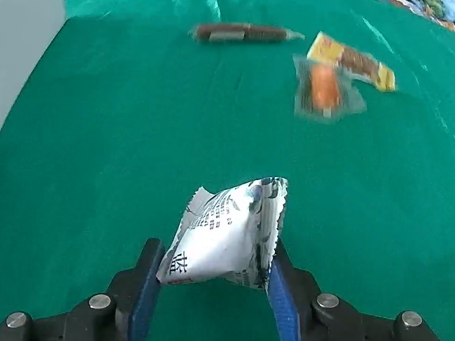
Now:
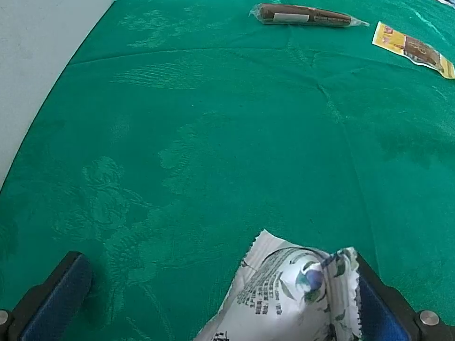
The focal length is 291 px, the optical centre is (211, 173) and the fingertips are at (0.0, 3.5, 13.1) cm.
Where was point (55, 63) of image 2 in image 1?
[11, 88]
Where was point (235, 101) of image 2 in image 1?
[161, 125]
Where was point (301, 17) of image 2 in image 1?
[236, 35]
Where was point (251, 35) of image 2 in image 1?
[186, 56]
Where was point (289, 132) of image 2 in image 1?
[205, 153]
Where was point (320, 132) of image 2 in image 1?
[233, 152]
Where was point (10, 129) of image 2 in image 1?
out of view
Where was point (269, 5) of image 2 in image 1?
[207, 25]
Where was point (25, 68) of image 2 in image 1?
out of view
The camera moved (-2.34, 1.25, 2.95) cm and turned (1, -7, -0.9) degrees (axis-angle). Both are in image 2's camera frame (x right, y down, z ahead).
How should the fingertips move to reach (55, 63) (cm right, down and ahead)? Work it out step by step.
In image 1: (11, 88)
Lens distortion: significant, but it mostly cancels in the depth
Without the rotation = (11, 88) rotated by (-1, 7, 0.9) degrees = (61, 97)
Shift in y = 97 - 63 = 34 px
Pixels from centre = 97 - 173 = -76 px
Depth = (focal length * move down - pixels from centre * move ahead) / shift = (291 * 1.25 - (-76) * 2.95) / 34 = (363.75 - (-224.2)) / 34 = 587.95 / 34 = 17.3 cm
Right of the camera ~ -11.0 cm
Down from the camera ~ -7.8 cm
Offset = (right, down, depth) - fingertips = (-11.0, -7.8, 17.3) - (0.0, 3.5, 13.1) = (-11.0, -11.3, 4.2) cm
If I closed now, would that point be between the fingertips? no
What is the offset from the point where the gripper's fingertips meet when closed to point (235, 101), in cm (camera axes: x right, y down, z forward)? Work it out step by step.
In image 1: (161, 125)
Lens distortion: small
Without the rotation = (161, 125) rotated by (-1, 7, 0.9) degrees = (198, 130)
Shift in x = 198 - 235 = -37 px
Pixels from centre = 198 - 211 = -13 px
Depth = (focal length * move right - pixels from centre * move ahead) / shift = (291 * (-2.34) - (-13) * 2.95) / (-37) = (-680.94 - (-38.35)) / (-37) = -642.59 / (-37) = 17.4 cm
Right of the camera = (x - centre x) * depth / focal length = (235 - 211) * 17.4 / 291 = 1.4 cm
Down from the camera = (y - centre y) * depth / focal length = (101 - 173) * 17.4 / 291 = -4.3 cm
Offset = (right, down, depth) - fingertips = (1.4, -4.3, 17.4) - (0.0, 3.5, 13.1) = (1.4, -7.8, 4.3) cm
If I closed now, would that point be between the fingertips? no
